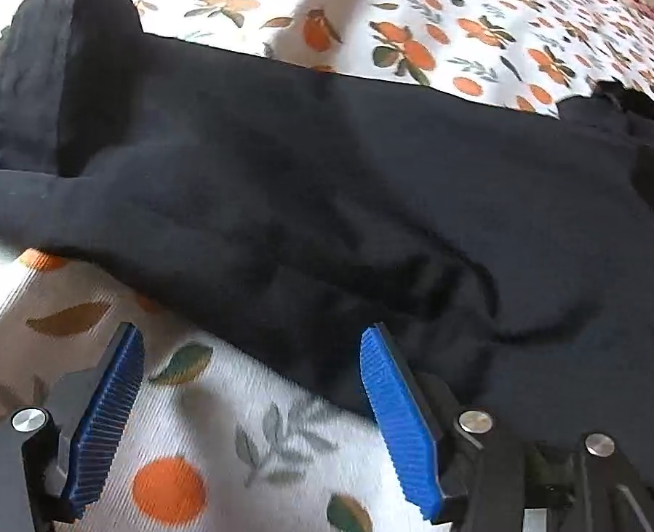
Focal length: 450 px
Estimate the true distance between the point at <115, 284> and the point at <440, 238>. Answer in a sentence. -> The distance is about 4.2 inches.
Distance between the point at <150, 404> and the point at <115, 430> please
Tell me briefly. -> 1.5 inches or so.
Work out how far the point at <115, 284> is from the camera's viewpoint. Answer in a sentence. -> That's 4.8 inches.
